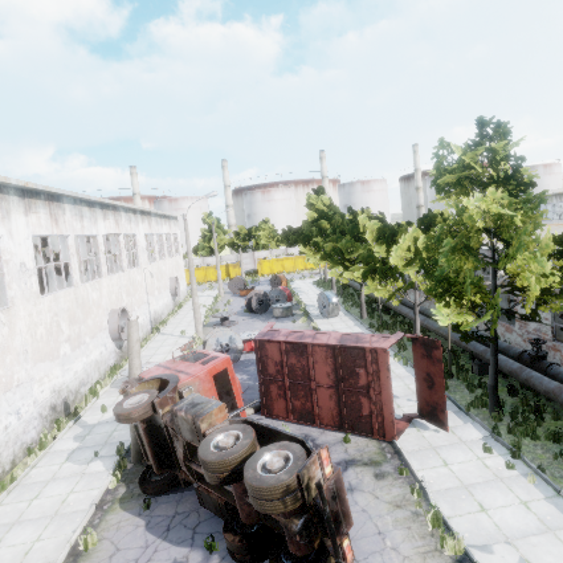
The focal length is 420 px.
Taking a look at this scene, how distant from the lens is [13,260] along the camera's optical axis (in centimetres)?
1674

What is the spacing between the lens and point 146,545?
10.9m

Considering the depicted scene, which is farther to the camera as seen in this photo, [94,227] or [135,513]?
[94,227]

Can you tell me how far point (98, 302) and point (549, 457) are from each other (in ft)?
73.0

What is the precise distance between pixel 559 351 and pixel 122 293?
82.5 ft

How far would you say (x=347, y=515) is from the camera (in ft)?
29.6

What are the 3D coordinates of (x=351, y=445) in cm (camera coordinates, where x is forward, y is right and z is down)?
(1393, 233, 528)

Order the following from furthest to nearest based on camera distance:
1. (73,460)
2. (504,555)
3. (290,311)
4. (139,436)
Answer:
(290,311) → (73,460) → (139,436) → (504,555)

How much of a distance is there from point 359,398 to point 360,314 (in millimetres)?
17404

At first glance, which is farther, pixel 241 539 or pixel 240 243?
pixel 240 243

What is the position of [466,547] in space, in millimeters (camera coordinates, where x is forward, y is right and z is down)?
(8990, 3934, 5575)

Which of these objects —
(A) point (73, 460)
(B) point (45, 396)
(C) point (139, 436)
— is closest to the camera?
(C) point (139, 436)

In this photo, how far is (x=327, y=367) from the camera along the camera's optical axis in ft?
48.4

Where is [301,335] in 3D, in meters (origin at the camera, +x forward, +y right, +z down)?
(16.14, 0.81, 2.01)

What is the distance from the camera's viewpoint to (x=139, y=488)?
13.2 meters

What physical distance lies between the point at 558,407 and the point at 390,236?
9.72m

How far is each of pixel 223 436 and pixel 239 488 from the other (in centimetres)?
114

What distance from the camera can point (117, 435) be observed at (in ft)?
56.4

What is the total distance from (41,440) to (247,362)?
33.9 feet

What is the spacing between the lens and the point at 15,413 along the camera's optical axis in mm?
16019

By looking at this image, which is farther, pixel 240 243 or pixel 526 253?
pixel 240 243

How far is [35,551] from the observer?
11229 mm

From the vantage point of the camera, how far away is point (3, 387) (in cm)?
1546
